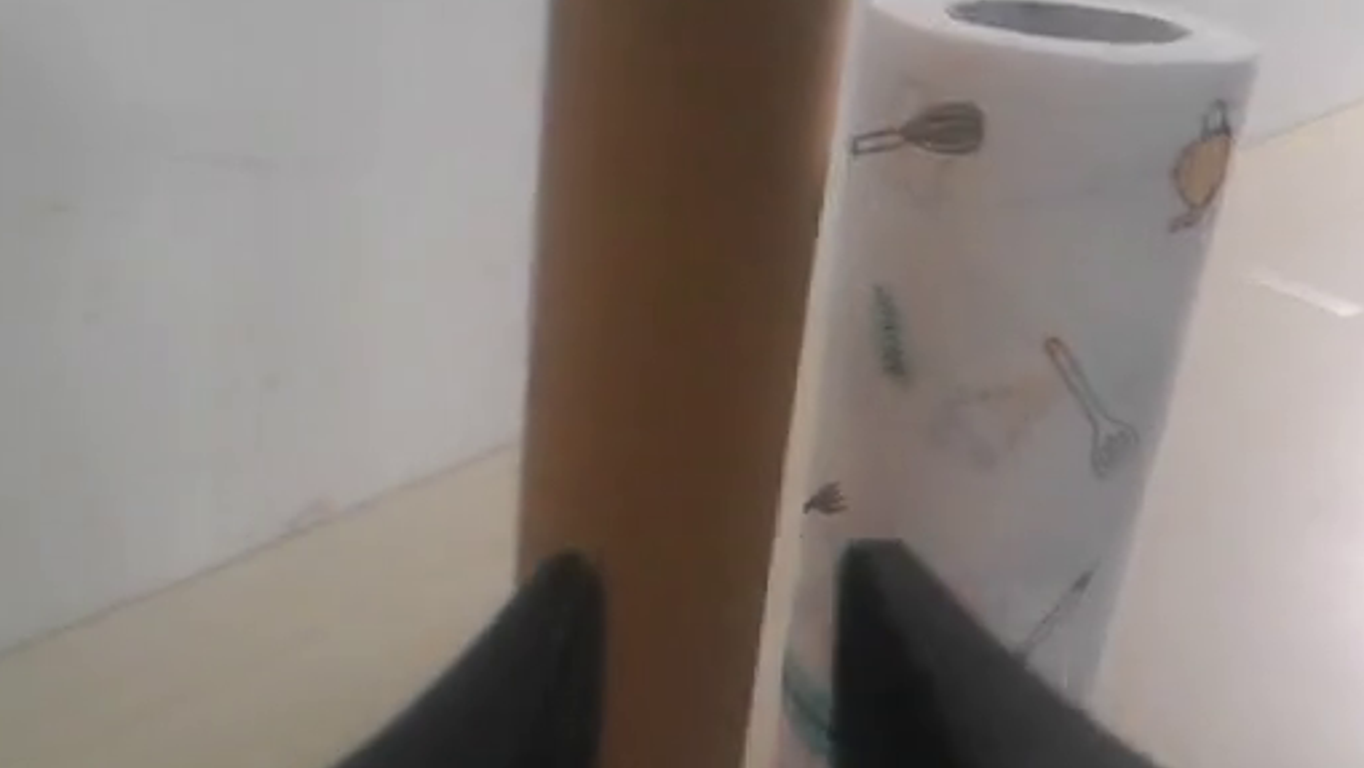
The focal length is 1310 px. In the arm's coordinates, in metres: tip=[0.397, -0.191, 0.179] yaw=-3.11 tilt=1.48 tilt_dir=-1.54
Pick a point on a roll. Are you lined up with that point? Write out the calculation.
Roll: at (1041, 140)
Going straight down, the gripper lands: below the image
Gap right in the image ≈ 0.058 m
Gap up in the image ≈ 0.151 m
Image right, in the arm's axes = (cos(yaw), sin(yaw)) = (cos(-3.11), sin(-3.11)) = (-1.000, -0.032)
Image up, in the arm's axes = (-sin(yaw), cos(yaw)) = (0.032, -1.000)
Move = gap right × image right + gap up × image up = 0.058 × (-1.000, -0.032) + 0.151 × (0.032, -1.000) = (-0.053, -0.153) m
Goal = tip + move = (0.397, -0.191) + (-0.053, -0.153) = (0.344, -0.344) m
Distance to move = √((-0.053)² + (-0.153)²) = 0.162 m
Lined up (within 0.02 m)? 0.162 ≥ 0.02, so no
